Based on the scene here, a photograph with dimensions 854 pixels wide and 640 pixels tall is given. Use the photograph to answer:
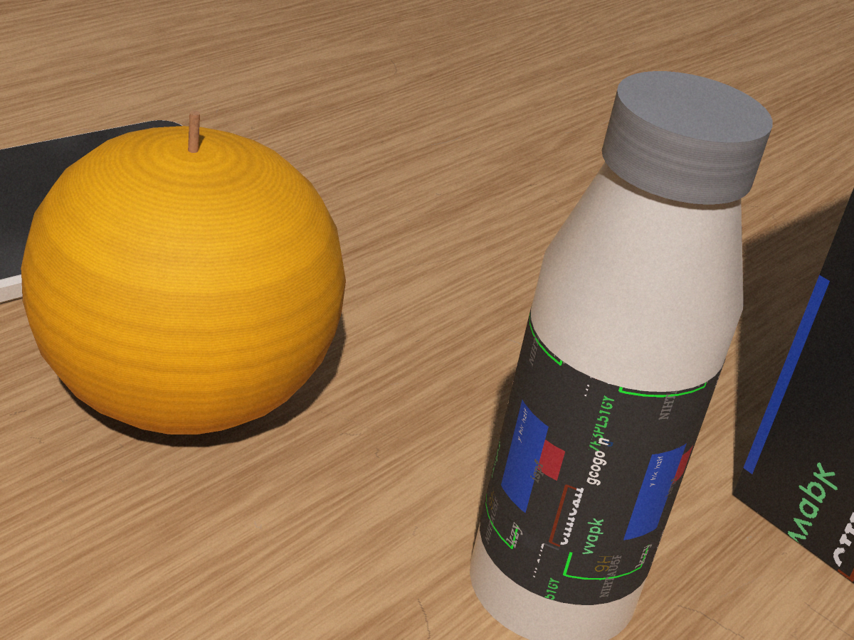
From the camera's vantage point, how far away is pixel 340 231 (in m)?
0.43

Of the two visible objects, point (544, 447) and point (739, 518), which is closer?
point (544, 447)

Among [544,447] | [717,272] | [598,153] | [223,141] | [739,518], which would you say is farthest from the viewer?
[598,153]

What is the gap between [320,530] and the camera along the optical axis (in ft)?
1.03

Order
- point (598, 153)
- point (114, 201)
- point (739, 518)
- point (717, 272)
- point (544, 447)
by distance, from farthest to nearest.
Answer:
point (598, 153), point (739, 518), point (114, 201), point (544, 447), point (717, 272)

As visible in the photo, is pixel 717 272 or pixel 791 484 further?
pixel 791 484

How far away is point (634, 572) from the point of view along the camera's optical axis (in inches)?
11.24

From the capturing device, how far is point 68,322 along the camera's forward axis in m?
0.29

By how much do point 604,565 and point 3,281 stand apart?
19.8cm

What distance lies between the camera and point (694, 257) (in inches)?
9.37

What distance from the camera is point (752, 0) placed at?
70.0 centimetres

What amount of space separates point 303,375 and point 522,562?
0.250ft

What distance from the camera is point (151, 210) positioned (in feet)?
0.95

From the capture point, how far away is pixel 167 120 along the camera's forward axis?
0.48m

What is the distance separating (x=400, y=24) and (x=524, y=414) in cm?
36.4

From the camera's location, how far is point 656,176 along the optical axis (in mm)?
231

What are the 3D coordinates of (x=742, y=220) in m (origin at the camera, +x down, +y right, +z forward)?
(-0.039, 0.123, 0.483)

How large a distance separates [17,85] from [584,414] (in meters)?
0.32

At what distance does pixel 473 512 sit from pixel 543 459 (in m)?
0.06

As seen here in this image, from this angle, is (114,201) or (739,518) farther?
(739,518)

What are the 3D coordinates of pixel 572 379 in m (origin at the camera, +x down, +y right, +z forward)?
(0.012, 0.030, 0.254)

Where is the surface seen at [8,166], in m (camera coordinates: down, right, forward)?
(-0.052, -0.141, 0.419)
